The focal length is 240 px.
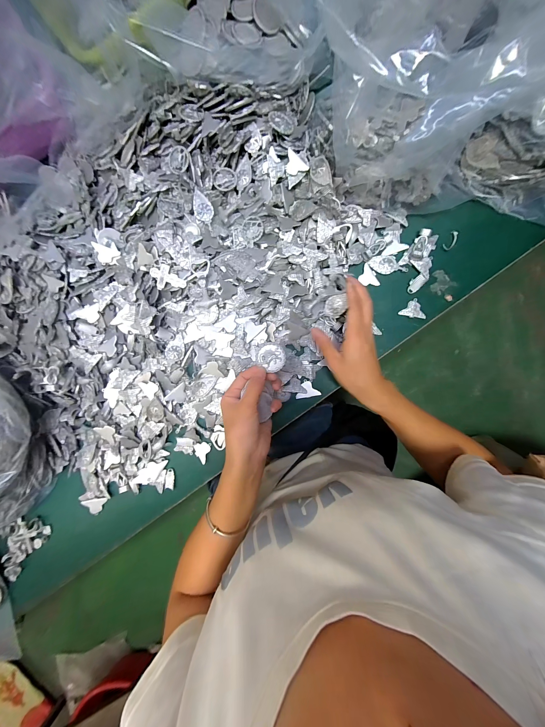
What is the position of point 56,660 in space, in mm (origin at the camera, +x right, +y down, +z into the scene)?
(-954, 1313, 1073)

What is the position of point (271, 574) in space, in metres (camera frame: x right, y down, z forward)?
(-0.001, 0.183, 0.211)

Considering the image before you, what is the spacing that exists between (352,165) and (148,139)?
289mm

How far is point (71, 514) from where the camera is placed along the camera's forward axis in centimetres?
39.5

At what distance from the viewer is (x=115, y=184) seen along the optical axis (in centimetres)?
37.1

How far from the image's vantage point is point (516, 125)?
0.27 metres

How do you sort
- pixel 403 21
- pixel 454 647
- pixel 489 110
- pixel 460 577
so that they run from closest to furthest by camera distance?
1. pixel 454 647
2. pixel 460 577
3. pixel 489 110
4. pixel 403 21

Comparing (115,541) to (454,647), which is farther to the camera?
(115,541)

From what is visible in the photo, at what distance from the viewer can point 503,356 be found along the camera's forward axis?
997 mm

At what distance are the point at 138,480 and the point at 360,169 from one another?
559mm

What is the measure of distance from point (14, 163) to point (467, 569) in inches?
27.05

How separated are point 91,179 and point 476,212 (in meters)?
0.59

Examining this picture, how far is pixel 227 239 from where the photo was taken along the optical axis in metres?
0.37

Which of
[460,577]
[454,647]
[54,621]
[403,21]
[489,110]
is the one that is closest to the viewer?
[454,647]

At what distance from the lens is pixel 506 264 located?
0.34 m

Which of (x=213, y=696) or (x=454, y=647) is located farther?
(x=213, y=696)

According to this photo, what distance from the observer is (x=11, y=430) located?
0.32 metres

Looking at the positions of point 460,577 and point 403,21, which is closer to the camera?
point 460,577

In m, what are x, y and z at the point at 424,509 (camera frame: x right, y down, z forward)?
(0.127, 0.122, 0.203)

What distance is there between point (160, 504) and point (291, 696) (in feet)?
0.96

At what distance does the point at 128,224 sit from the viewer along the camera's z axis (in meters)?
0.36

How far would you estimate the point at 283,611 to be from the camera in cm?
18.7

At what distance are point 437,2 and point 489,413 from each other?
3.909 feet
